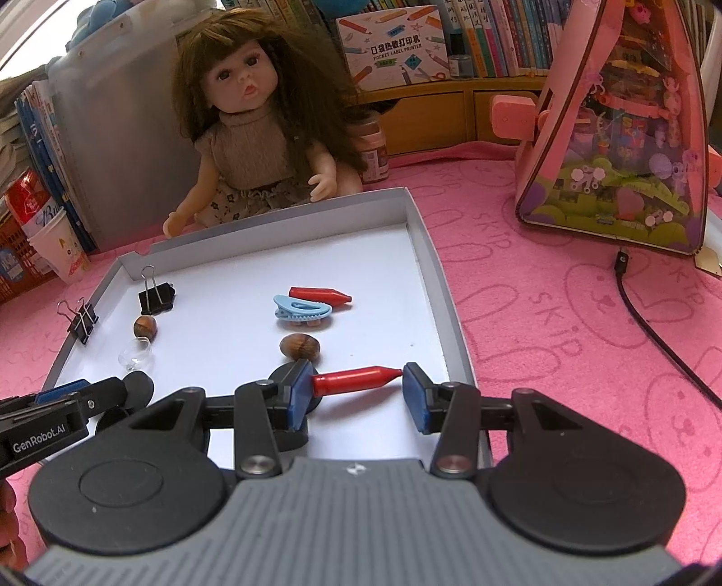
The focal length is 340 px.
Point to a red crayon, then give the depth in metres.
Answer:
(357, 379), 0.154 metres

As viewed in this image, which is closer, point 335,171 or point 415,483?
point 415,483

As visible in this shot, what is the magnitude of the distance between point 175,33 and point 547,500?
0.477m

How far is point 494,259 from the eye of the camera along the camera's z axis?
9.20 inches

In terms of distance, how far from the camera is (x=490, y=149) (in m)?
0.354

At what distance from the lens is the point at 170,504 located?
41 mm

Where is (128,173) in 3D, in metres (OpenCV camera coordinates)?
(-0.312, -0.155, 0.362)

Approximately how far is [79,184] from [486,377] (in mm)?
547

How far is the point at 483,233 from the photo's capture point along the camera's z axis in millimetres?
259

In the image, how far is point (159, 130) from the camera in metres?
0.339

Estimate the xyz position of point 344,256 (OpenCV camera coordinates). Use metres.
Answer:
(-0.011, -0.024, 0.263)

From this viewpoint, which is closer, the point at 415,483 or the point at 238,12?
the point at 415,483

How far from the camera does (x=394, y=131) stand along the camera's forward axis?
36.2 cm

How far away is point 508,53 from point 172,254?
457 mm

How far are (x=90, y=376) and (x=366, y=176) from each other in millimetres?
333

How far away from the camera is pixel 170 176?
0.371 metres

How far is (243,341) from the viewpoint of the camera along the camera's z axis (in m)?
0.219

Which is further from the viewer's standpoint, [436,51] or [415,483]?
[436,51]
